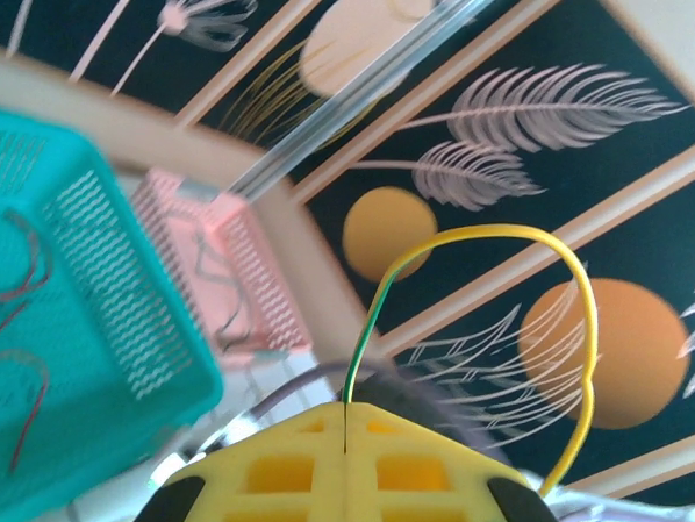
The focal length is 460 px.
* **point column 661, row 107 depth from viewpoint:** 68.2 cm.
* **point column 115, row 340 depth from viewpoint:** 50.5 cm.
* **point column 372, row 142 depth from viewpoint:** 87.8 cm.
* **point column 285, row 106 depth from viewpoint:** 81.9 cm.
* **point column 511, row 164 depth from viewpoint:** 77.1 cm.
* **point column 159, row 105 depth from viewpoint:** 65.7 cm.
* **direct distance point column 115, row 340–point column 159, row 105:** 34.9 cm.
